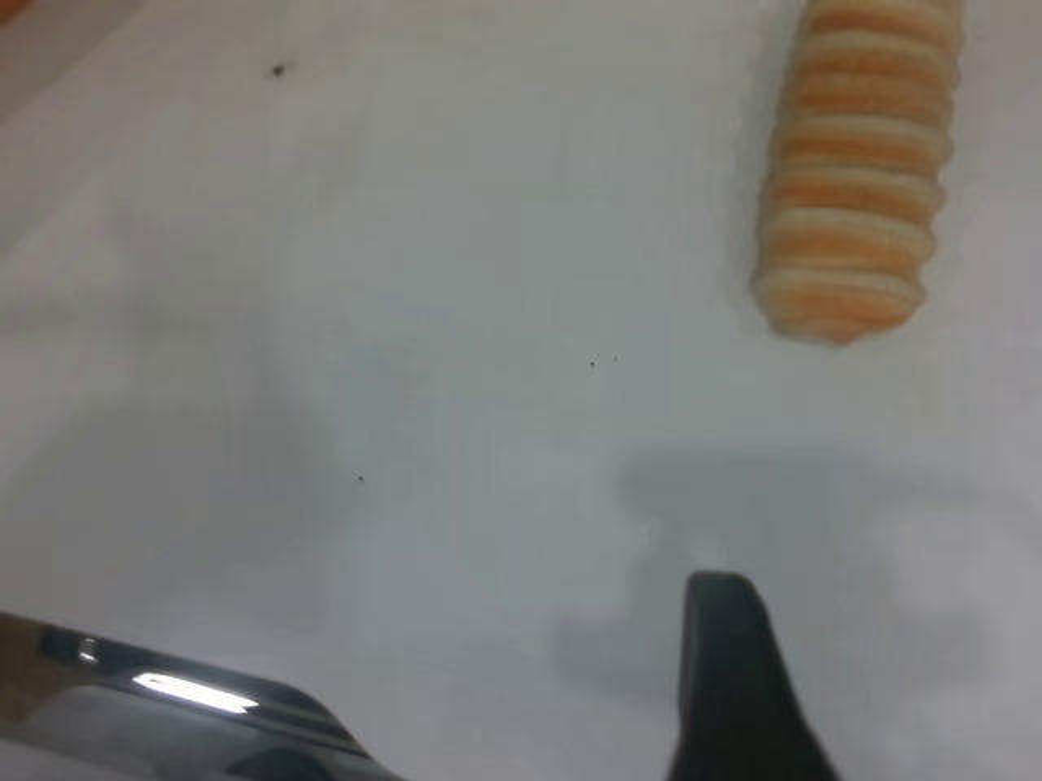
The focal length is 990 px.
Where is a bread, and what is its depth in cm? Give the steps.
Position in the image: (852, 194)
Edges: (772, 151), (934, 178)
Size in the image = √((934 − 772)² + (178 − 151)²) = 164 px
Actual size ≈ 5.7 cm
Depth = focal length × actual size ÷ size in the image = 990 × 5.7 ÷ 164 = 34.4 cm
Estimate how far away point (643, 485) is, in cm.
38.7
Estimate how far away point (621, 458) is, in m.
0.388
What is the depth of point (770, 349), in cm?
38.8
